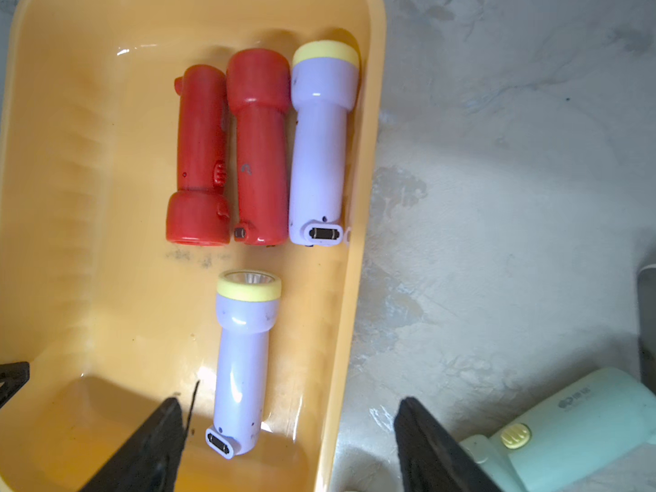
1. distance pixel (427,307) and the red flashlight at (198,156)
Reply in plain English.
Roughly 0.195 meters in a straight line.
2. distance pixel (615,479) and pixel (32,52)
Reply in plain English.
Roughly 0.490 meters in a straight line.
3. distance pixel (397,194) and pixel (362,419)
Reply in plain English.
Roughly 0.162 meters in a straight line.
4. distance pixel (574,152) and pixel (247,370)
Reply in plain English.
Roughly 0.259 meters in a straight line.
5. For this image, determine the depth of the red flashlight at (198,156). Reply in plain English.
Roughly 0.208 meters from the viewpoint.
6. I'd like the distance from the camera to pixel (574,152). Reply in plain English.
The depth is 0.227 meters.
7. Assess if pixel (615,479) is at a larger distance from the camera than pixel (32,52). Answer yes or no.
Yes
